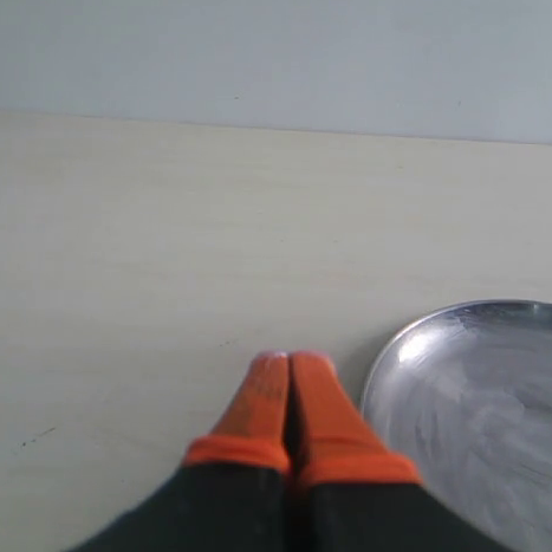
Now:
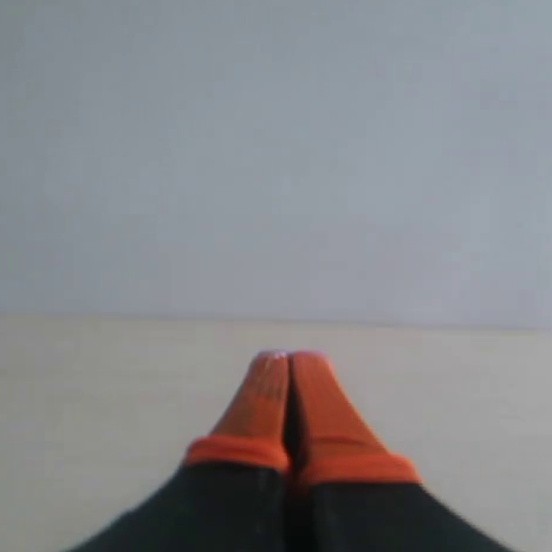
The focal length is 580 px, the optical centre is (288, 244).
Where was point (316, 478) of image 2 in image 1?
on the gripper
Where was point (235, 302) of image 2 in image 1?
[308, 94]
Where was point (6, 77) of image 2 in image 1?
out of view
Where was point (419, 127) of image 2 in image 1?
out of view
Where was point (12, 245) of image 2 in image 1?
[74, 13]
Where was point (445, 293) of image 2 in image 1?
[543, 87]
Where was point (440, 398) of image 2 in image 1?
[538, 187]
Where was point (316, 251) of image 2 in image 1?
[400, 27]
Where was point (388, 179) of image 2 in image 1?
out of view
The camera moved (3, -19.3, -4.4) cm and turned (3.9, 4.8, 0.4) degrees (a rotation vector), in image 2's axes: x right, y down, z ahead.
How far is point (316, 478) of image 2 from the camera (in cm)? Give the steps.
In image 1: it moves with the camera, so can't triangulate
Estimated depth ≈ 7.6 cm
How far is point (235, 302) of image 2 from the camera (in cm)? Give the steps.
In image 1: (308, 94)
Lens distortion: small
Without the rotation = (308, 94) rotated by (-3.9, -4.8, -0.4) degrees = (259, 135)
Parallax in y = 135 - 302 = -167 px
Pixels from centre = 135 - 244 = -109 px
Depth = (focal length · move down - pixels from centre · move ahead) / parallax = (580 · (-19.3) - (-109) · (-4.4)) / (-167) = (-11194 - 479.6) / (-167) = -11673.6 / (-167) = 69.9 cm
